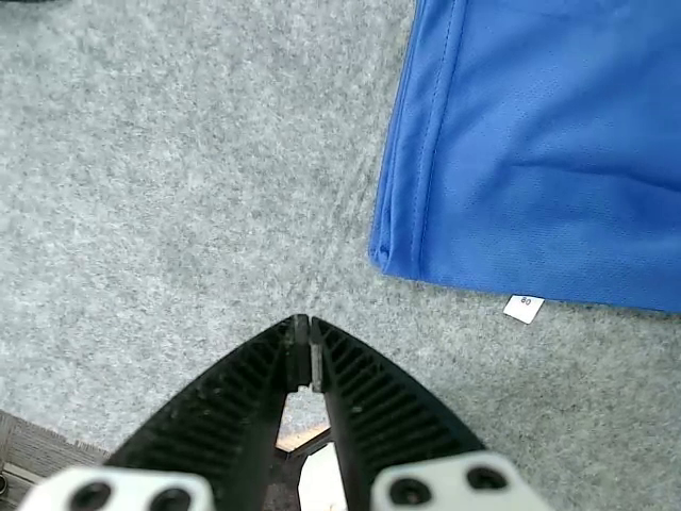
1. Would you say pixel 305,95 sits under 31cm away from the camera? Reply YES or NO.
YES
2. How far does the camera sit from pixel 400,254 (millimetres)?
213mm from the camera.
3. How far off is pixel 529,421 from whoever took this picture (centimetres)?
Around 24.0cm.
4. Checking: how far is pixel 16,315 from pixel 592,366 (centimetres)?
29.2cm or so.
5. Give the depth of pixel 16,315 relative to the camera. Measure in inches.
10.0in.
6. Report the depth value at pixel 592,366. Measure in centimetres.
It's 23.3cm away.
